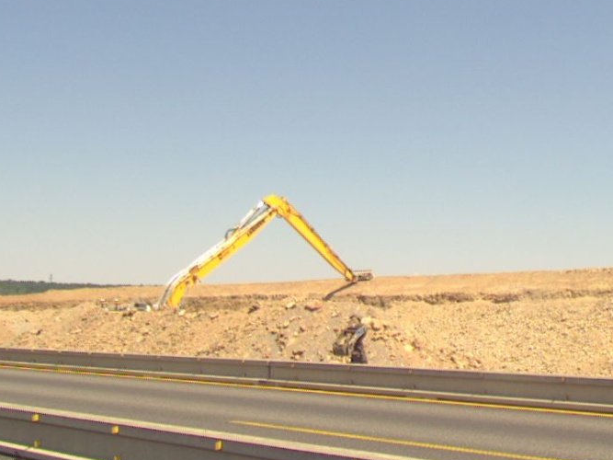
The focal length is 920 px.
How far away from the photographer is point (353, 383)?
1610 cm

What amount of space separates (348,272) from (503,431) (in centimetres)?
4779

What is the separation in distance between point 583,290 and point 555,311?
1720 mm

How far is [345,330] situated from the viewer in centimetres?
2473

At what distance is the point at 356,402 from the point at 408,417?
7.55 ft

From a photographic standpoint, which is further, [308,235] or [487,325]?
[308,235]

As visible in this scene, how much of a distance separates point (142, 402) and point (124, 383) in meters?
5.24

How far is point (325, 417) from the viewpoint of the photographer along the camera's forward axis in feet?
41.8

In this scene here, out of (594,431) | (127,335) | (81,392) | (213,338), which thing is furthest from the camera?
(127,335)

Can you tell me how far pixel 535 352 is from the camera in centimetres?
4209

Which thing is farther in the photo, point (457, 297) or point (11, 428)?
point (457, 297)

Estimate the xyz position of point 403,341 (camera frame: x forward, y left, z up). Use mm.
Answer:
(24186, -2604, -2877)

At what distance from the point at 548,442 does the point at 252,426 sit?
3807mm

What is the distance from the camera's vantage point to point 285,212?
5512 cm

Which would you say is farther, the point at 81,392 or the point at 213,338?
the point at 213,338

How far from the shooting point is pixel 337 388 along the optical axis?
53.4 feet

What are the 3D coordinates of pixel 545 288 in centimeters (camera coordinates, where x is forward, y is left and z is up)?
(4668, -1246, -292)

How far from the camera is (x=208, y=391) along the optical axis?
689 inches

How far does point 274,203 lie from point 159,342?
25.7 metres

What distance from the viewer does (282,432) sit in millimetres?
11077

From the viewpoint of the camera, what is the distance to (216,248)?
52.0 m

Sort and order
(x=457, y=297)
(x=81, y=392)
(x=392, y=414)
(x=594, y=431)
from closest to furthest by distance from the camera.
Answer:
(x=594, y=431)
(x=392, y=414)
(x=81, y=392)
(x=457, y=297)

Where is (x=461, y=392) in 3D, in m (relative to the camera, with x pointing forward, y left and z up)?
(14.27, -2.46, -2.51)
